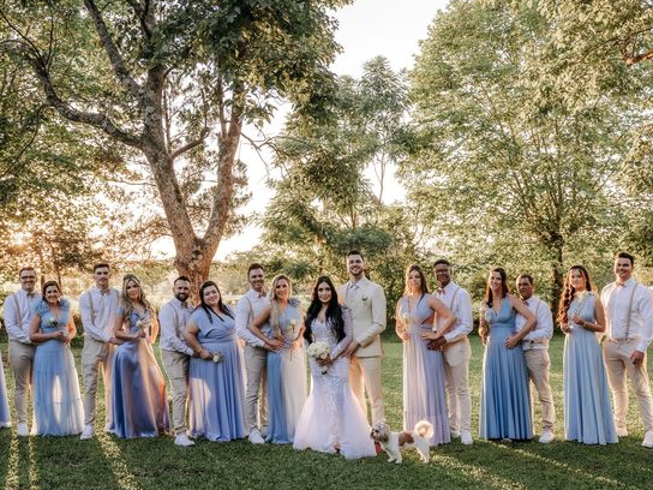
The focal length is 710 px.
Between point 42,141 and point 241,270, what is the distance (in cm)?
853

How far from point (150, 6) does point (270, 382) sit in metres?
6.26

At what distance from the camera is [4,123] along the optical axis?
11403 mm

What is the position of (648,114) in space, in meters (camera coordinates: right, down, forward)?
(11.39, -4.60, 24.82)

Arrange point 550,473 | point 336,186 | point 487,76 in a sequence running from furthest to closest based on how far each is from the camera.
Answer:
point 487,76 > point 336,186 > point 550,473

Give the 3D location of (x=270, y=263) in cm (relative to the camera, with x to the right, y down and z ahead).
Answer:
(-221, 73, 2793)

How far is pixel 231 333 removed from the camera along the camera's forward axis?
853 cm

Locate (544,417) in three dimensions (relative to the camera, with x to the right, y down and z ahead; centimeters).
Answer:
(241, 191, 785)

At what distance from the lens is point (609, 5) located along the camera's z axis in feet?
41.4

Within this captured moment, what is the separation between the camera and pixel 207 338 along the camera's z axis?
8.38 meters

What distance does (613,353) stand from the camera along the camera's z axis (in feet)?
26.5

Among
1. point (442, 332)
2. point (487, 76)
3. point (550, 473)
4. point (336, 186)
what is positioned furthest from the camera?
point (487, 76)

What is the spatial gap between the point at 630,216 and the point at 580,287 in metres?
17.8

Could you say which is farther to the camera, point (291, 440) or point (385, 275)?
point (385, 275)

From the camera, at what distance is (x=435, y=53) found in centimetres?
2857

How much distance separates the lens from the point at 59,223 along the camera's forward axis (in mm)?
23522

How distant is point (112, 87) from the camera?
1348 centimetres

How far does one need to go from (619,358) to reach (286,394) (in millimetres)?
3849

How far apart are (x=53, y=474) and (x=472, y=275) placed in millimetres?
22440

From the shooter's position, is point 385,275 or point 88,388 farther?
point 385,275

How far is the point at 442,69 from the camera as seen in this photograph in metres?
28.2

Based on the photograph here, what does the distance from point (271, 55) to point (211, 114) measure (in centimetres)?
345
